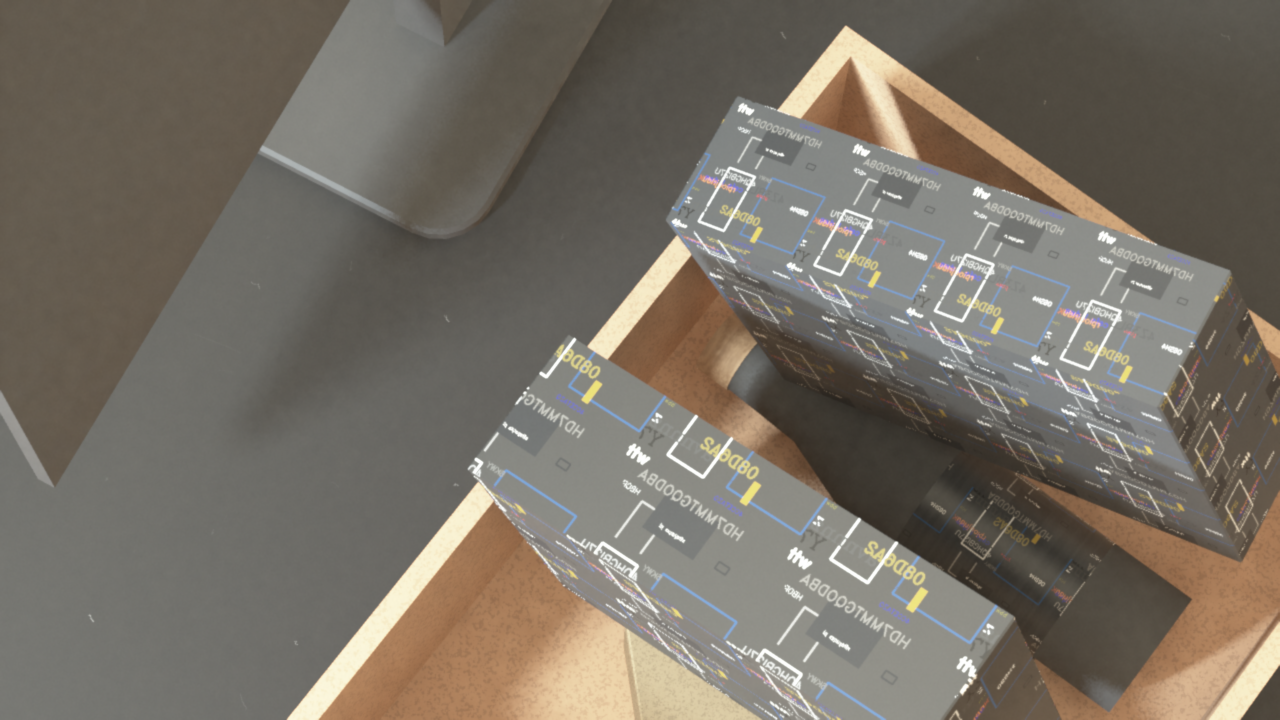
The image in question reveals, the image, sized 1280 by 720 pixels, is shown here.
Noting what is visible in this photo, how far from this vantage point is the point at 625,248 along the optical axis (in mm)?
1560

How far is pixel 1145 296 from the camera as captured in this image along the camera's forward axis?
50.33 inches

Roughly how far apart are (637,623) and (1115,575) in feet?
0.680

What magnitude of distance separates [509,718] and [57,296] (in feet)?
1.010

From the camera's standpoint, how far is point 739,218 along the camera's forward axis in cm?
135.6

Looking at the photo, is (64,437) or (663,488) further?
(64,437)

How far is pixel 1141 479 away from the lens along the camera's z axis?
1.349m

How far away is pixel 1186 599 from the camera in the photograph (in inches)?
57.67

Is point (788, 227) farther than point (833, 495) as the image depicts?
No

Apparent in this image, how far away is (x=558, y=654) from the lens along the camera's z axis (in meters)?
1.501

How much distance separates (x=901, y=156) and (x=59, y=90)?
13.27 inches

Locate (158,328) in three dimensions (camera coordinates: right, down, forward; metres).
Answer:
(-0.214, -0.014, 1.545)

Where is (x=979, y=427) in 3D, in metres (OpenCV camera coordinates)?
(0.137, 0.027, 1.402)

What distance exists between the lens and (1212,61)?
159.1 cm

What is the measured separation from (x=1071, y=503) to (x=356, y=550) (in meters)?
0.314

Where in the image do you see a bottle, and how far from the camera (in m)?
(970, 525), 1.460 m

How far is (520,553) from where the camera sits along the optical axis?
1.514m
